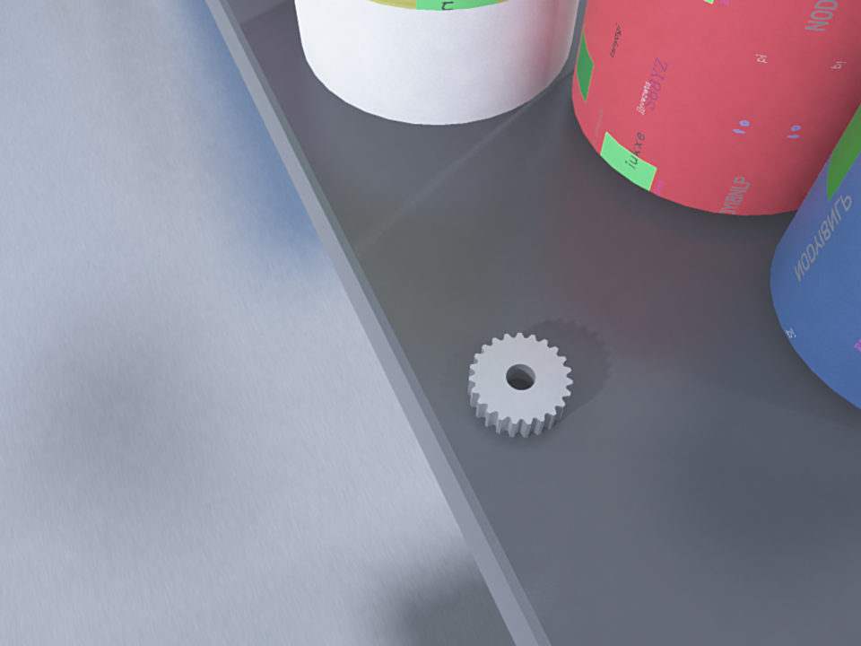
The segment joining the gear at 514,402 and pixel 771,297 has a length of 77 millimeters.
A string stretched from pixel 478,99 to pixel 303,47 would measure 63 millimeters.
The distance from the camera to the gear at 514,402 is 186 millimeters.
